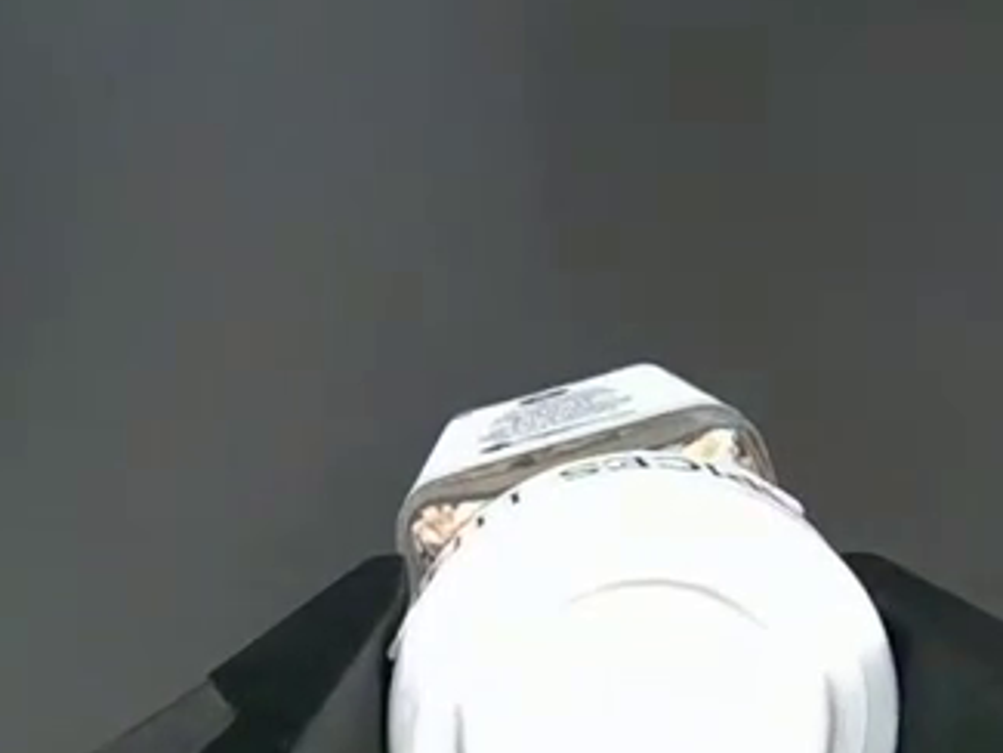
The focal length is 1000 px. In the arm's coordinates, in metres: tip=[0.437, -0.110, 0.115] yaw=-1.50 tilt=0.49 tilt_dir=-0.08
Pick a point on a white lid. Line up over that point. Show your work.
White lid: pixel (649, 692)
Going straight down, the gripper lands at: (622, 617)
Gap right in the image ≈ -0.001 m
Gap up in the image ≈ -0.006 m
Image right, in the arm's axes = (cos(yaw), sin(yaw)) = (cos(-1.50), sin(-1.50)) = (0.071, -0.997)
Image up, in the arm's axes = (-sin(yaw), cos(yaw)) = (0.997, 0.071)
Move = gap right × image right + gap up × image up = -0.001 × (0.071, -0.997) + (-0.006) × (0.997, 0.071) = (-0.006, 0.001) m
New position = tip + move = (0.437, -0.110) + (-0.006, 0.001) = (0.431, -0.109) m
Distance to move = √((-0.006)² + 0.001²) = 0.006 m
Lined up before the move (within 0.02 m)? 0.006 < 0.02, so yes
